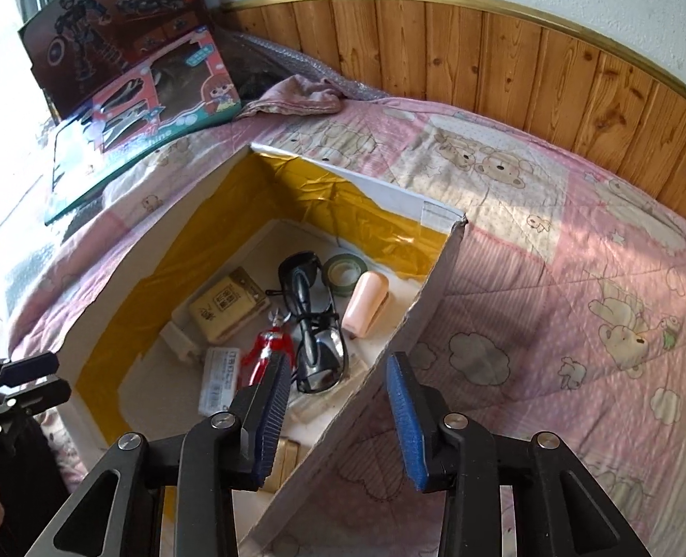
Input: Of pixel (497, 422) and pixel (361, 76), which one is farther from the camera?
Output: pixel (361, 76)
Input: What's the distance between pixel (212, 114) and pixel (558, 300)?
Output: 58.9 cm
Input: Calculate the distance from pixel (241, 212) to pixel (361, 76).
Output: 40.7 cm
Input: Who is nearer to the camera, pixel (456, 157) or pixel (558, 300)?
Output: pixel (558, 300)
Input: From the camera, how far is pixel (241, 212)?
Output: 33.3 cm
